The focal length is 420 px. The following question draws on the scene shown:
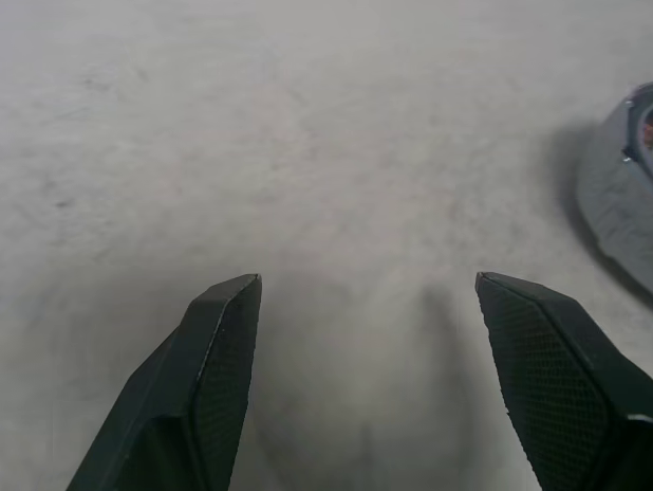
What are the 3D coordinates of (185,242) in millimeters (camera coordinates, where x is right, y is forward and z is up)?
(-36, 106, 1)

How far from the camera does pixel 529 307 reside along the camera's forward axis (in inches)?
2.99

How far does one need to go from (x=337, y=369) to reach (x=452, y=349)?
0.089ft

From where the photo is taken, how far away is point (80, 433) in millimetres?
75

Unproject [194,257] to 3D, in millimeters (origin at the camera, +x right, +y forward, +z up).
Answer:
(-33, 103, -3)

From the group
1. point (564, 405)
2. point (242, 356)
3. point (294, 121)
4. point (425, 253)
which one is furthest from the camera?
point (294, 121)

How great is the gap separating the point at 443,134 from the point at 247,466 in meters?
0.12

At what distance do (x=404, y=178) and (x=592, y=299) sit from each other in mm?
61

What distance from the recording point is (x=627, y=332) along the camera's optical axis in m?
0.10

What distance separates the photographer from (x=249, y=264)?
0.342 ft

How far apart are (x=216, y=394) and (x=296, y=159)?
80mm

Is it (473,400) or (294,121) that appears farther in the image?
(294,121)

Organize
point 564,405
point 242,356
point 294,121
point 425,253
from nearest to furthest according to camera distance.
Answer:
point 564,405
point 242,356
point 425,253
point 294,121

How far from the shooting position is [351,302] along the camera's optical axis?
10.2 cm

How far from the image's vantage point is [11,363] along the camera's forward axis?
0.09m

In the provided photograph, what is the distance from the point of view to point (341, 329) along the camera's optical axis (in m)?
0.10

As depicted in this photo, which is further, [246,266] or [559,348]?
[246,266]

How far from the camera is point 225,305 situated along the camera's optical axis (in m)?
0.08

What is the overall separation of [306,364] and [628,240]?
8.9cm

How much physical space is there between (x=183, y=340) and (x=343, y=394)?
37mm

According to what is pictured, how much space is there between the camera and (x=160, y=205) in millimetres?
113

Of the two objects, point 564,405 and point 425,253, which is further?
point 425,253

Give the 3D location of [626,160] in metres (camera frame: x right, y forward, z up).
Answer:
(0.076, 0.106, 0.022)
